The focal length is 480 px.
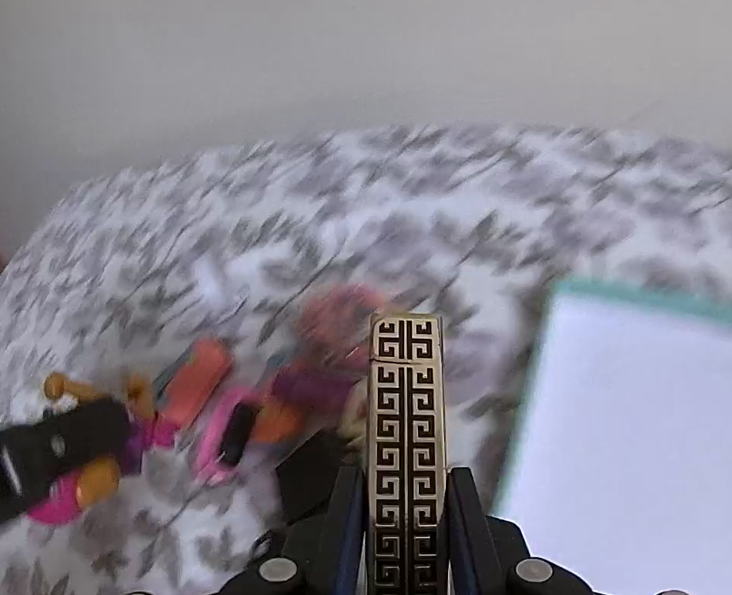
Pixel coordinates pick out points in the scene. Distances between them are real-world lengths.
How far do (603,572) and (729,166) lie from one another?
38.9 centimetres

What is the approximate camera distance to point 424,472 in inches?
4.30

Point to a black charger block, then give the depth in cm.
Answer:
[313,469], 23.4 cm

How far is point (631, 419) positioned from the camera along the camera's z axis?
0.770ft

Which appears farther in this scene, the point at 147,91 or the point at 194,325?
the point at 147,91

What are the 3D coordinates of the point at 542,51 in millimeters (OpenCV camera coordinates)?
(168, -250, 403)

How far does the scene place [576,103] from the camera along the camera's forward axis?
42.5cm

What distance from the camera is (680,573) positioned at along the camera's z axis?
171 mm

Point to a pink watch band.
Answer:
[228, 438]

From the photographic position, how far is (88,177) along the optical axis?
799mm

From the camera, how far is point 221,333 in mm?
375

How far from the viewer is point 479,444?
0.844 ft

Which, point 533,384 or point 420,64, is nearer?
point 533,384

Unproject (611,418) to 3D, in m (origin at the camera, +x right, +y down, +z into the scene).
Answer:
(0.141, 0.067, 0.239)

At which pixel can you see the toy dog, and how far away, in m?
(82, 484), 0.120 m

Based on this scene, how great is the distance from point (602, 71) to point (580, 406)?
1.123 ft

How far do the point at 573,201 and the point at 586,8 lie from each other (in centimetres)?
20.1

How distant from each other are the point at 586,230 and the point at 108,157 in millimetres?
777

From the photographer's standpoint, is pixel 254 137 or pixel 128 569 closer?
pixel 128 569

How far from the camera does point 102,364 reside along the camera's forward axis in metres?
0.401

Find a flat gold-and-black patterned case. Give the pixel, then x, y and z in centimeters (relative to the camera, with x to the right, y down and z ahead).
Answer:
(407, 453), at (1.0, 3.8, 11.1)
